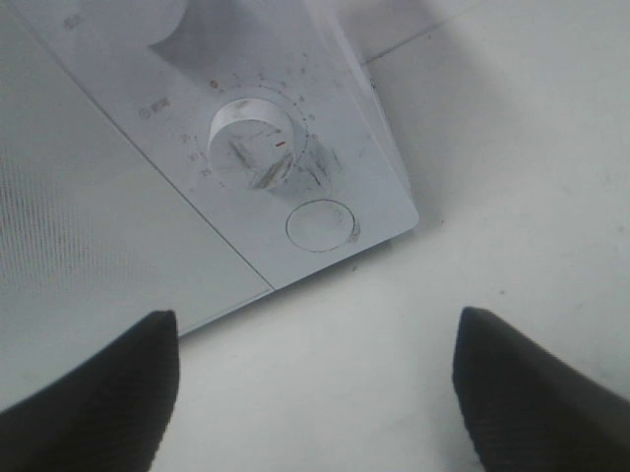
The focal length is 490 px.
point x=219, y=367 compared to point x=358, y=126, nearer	Point x=358, y=126.
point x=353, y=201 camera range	9.7 inches.
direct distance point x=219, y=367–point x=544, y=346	7.0 inches.
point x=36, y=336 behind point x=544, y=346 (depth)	3.4 inches.
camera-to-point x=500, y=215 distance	10.3 inches.
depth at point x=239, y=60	7.7 inches.
